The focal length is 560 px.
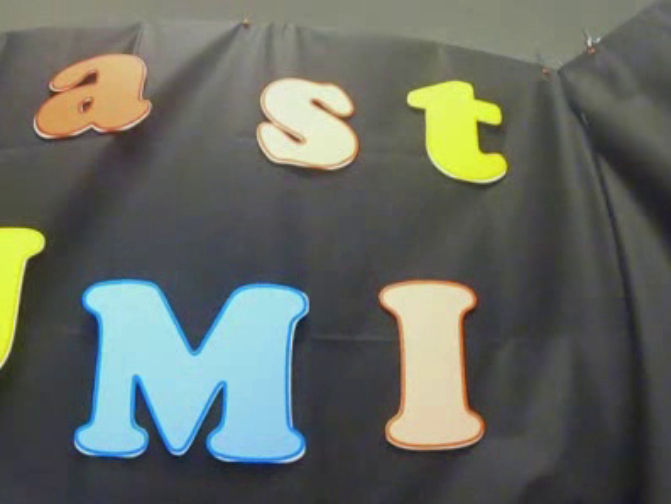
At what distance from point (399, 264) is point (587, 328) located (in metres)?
0.337

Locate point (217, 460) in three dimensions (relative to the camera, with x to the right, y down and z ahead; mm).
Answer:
(-169, 344, 720)

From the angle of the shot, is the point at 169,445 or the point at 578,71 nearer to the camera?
the point at 169,445

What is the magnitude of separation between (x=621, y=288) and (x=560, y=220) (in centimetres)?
17.9

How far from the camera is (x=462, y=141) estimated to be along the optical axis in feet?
3.343

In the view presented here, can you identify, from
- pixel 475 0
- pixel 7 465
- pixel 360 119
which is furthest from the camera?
pixel 475 0

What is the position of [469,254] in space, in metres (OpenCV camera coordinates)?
(0.229, -0.003, 0.919)

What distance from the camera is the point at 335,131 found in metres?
1.004

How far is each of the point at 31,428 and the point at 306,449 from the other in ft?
1.423

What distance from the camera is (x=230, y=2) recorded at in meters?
2.452

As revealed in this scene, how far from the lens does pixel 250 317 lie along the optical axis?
32.07 inches

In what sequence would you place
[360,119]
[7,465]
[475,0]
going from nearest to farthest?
[7,465]
[360,119]
[475,0]

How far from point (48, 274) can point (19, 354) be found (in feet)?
0.518

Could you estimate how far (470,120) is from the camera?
3.423 ft

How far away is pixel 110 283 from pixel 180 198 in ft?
0.665

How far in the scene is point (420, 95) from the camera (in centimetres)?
106.4

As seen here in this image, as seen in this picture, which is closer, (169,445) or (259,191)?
(169,445)

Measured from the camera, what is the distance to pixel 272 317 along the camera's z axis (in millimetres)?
820

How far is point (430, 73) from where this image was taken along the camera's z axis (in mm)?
1115

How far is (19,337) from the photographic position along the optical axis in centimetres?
75.2

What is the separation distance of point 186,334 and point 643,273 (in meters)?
0.729

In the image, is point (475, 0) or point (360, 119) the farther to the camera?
point (475, 0)

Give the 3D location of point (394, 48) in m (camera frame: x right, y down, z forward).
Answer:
(0.149, -0.526, 1.150)
